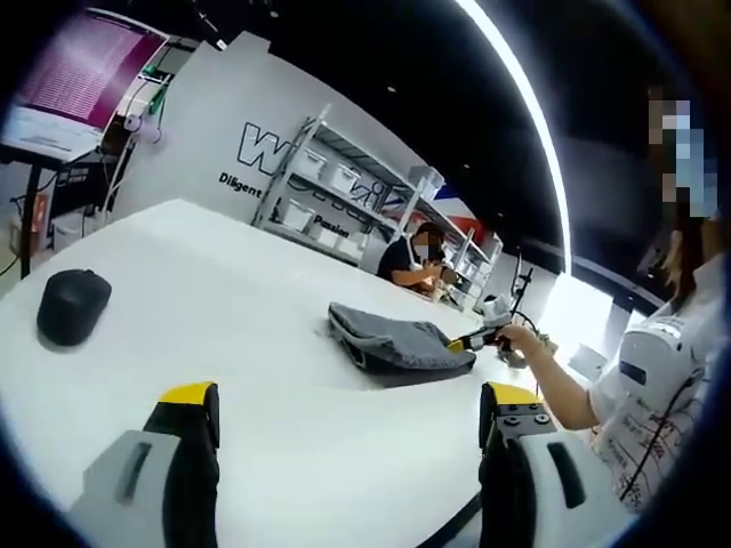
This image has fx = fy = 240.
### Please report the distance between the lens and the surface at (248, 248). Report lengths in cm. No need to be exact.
The camera is 64 cm from the surface at (248, 248).

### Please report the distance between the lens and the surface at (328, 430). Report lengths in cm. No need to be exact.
The camera is 18 cm from the surface at (328, 430).

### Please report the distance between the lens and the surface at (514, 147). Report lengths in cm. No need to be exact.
The camera is 246 cm from the surface at (514, 147).

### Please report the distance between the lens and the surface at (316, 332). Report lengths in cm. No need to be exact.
The camera is 36 cm from the surface at (316, 332).

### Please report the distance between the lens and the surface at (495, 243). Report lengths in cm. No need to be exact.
The camera is 510 cm from the surface at (495, 243).

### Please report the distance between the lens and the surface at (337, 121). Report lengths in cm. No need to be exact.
The camera is 265 cm from the surface at (337, 121).

